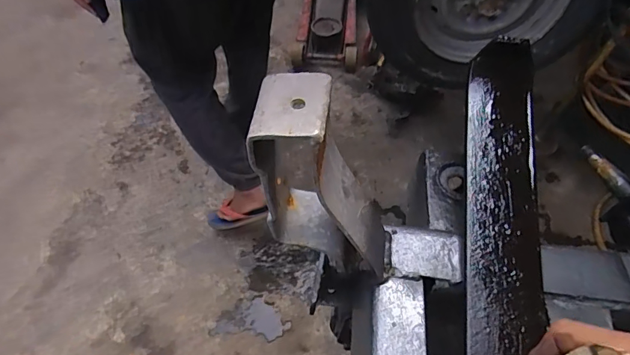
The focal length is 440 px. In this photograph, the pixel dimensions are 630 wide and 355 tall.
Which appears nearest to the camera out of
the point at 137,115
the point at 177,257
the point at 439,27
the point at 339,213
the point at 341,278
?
the point at 339,213

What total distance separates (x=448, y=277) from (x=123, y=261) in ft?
4.325

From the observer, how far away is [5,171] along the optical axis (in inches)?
67.93

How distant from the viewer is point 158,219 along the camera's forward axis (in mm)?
1525

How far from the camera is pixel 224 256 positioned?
1.432 meters

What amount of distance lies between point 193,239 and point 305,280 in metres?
0.413

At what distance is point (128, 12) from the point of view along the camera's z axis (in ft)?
2.973

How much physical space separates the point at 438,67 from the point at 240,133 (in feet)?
1.986

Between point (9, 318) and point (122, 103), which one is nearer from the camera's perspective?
point (9, 318)

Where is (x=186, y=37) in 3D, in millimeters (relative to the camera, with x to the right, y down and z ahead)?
(-297, -323, 1007)

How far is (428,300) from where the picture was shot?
1.293 ft

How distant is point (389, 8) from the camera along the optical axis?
1133mm

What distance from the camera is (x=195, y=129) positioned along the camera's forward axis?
47.01 inches

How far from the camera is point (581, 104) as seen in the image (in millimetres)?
1272

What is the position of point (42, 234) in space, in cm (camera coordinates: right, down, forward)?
(-95.5, 20.0, 152.8)

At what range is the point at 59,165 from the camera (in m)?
1.704

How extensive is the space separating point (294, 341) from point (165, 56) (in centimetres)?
86.3

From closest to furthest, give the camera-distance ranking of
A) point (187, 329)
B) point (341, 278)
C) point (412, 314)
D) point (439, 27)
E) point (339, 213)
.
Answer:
point (339, 213)
point (412, 314)
point (341, 278)
point (439, 27)
point (187, 329)

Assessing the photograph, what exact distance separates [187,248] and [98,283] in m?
0.297

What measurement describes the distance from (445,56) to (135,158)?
3.970ft

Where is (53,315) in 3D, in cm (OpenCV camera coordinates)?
(-82.5, 43.6, 137.4)

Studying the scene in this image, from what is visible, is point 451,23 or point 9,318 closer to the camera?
point 451,23

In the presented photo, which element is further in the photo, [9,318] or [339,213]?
[9,318]
